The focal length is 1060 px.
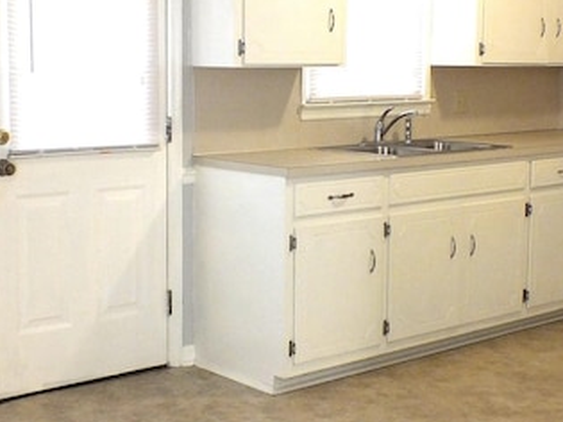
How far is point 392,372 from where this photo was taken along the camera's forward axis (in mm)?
4352

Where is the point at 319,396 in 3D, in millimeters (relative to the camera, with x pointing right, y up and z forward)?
(141, -697, 4051)

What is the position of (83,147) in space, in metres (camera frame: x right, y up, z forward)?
(-0.75, 0.24, 3.99)

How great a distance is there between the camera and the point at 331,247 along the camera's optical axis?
4105 mm

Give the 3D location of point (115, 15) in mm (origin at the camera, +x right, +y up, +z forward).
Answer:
(-636, 748, 4015)

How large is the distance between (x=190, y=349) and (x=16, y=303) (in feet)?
2.67

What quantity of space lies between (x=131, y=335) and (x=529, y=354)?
67.5 inches

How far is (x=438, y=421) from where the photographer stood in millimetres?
3809

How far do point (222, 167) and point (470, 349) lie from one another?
1.40 meters

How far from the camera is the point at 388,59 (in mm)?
4989

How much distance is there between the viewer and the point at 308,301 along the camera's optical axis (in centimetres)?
405

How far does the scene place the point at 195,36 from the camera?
4179 mm

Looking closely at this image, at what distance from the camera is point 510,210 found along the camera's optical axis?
4.79 m

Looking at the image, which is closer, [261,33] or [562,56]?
[261,33]

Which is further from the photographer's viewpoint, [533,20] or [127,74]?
[533,20]

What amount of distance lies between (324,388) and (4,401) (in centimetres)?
120

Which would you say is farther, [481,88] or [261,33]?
[481,88]

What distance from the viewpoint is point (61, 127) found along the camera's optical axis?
394 cm

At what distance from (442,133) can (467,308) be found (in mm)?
1028

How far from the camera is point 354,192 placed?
4.15m

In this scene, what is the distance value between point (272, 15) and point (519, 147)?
4.85 feet
